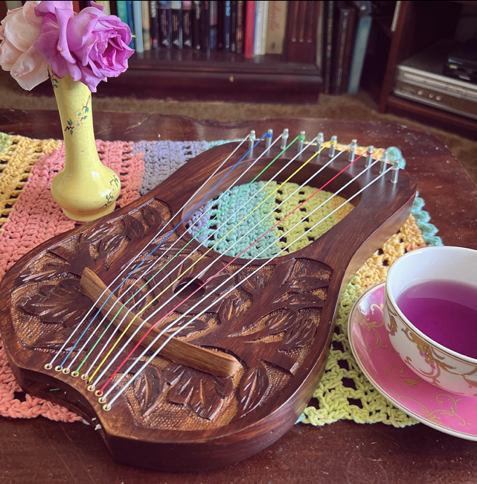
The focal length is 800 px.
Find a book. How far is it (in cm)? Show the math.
Pixel: (348, 51)
Endpoints: (344, 91), (353, 8)
Apparent size = √((353 − 344)² + (91 − 8)²) = 83 px
Actual size ≈ 18.7 cm
Depth = focal length × actual size ÷ apparent size = 800 × 18.7 ÷ 83 = 180.2 cm
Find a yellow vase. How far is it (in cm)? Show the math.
Pixel: (81, 158)
Endpoints: (68, 76), (91, 219)
Apparent size = √((91 − 68)² + (219 − 76)²) = 145 px
Actual size ≈ 14.7 cm
Depth = focal length × actual size ÷ apparent size = 800 × 14.7 ÷ 145 = 81.1 cm
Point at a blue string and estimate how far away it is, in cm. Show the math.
Pixel: (155, 249)
Endpoints: (59, 367), (265, 135)
Apparent size = √((265 − 59)² + (367 − 135)²) = 310 px
Actual size ≈ 28.9 cm
Depth = focal length × actual size ÷ apparent size = 800 × 28.9 ÷ 310 = 74.6 cm
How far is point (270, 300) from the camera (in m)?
0.698
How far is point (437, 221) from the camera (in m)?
0.873
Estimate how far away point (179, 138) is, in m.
1.005
